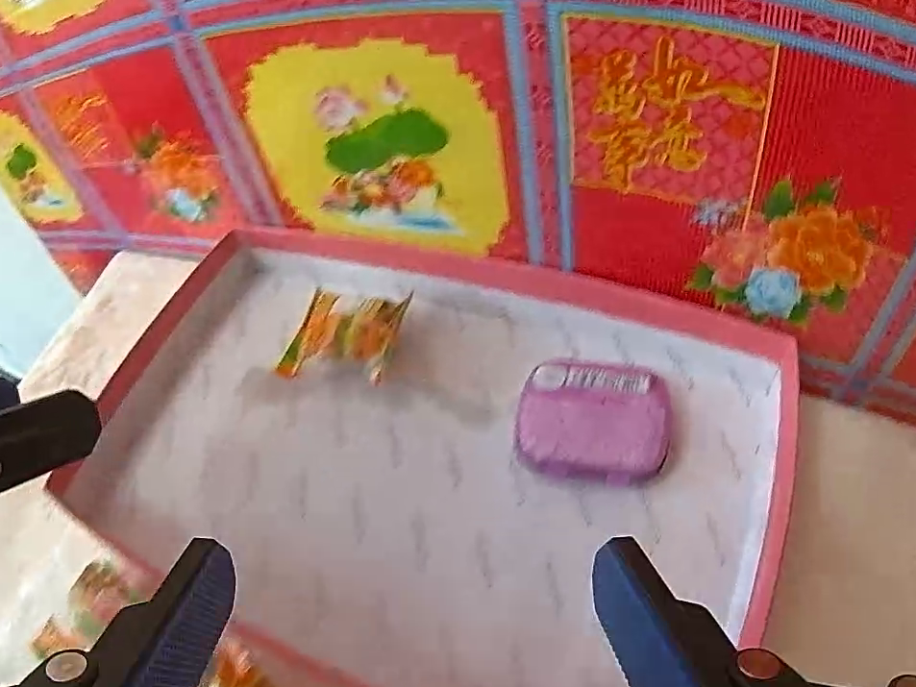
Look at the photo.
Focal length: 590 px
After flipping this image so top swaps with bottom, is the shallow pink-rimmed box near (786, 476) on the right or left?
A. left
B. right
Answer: B. right
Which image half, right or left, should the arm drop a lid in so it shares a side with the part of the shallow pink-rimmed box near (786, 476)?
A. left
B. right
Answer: B. right
